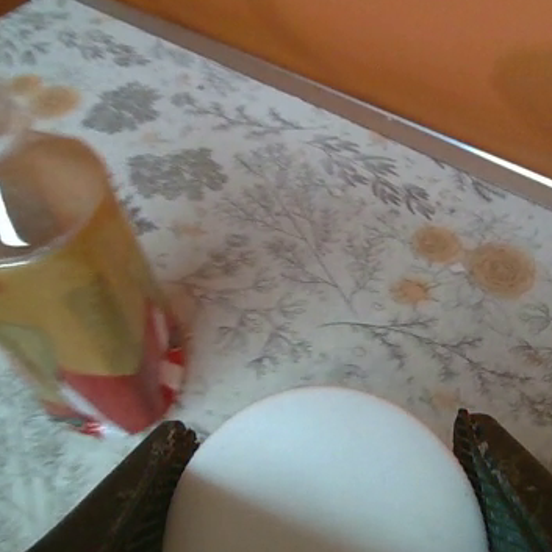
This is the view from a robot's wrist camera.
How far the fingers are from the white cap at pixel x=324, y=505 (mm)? 18 mm
